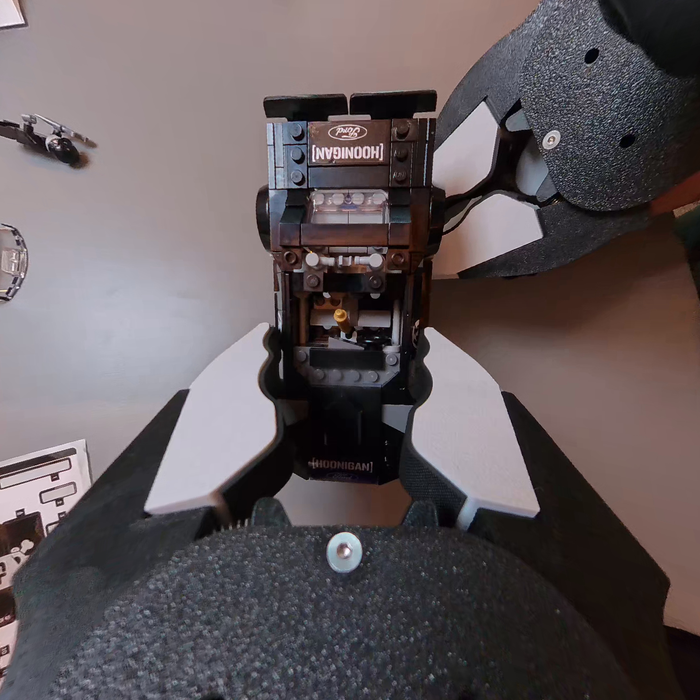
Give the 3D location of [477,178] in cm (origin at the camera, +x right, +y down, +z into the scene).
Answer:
(5.8, -7.9, 13.5)

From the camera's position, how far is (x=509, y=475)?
6.6cm

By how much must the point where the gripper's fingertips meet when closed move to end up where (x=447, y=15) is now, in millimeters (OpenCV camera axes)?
(87, -287, 116)

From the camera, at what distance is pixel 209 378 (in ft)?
0.30

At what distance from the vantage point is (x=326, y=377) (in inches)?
5.18

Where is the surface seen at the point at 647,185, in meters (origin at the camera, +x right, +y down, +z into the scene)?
(0.100, -0.055, 0.098)

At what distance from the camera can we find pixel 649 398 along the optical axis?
21.8 centimetres

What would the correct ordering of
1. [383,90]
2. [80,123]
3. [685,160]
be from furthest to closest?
[383,90], [80,123], [685,160]

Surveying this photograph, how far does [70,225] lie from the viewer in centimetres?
19.0

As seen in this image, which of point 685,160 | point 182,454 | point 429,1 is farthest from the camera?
point 429,1

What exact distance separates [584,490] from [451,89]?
0.31 metres

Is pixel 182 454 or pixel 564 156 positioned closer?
pixel 182 454

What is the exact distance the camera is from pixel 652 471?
0.21m

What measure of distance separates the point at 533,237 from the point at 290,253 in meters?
0.10

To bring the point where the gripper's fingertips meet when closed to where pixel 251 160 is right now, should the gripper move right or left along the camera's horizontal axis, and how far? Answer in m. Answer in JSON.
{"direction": "left", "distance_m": 0.070}

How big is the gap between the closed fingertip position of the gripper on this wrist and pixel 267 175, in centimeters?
14.8

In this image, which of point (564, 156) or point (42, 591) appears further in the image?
point (564, 156)

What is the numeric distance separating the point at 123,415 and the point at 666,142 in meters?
0.27

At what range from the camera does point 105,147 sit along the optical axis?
202 millimetres

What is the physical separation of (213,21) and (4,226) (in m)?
0.21

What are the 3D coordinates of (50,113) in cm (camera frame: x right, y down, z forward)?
(-20.5, -16.1, 20.1)

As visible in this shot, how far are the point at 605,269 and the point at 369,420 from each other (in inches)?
9.45

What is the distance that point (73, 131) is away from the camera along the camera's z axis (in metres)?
0.19

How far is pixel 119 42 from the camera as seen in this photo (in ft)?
0.71

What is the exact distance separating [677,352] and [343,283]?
27.9cm

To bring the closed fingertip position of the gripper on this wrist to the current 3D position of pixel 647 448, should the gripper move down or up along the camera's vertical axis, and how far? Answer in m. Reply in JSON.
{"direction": "down", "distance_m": 0.080}

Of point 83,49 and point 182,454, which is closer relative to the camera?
point 182,454
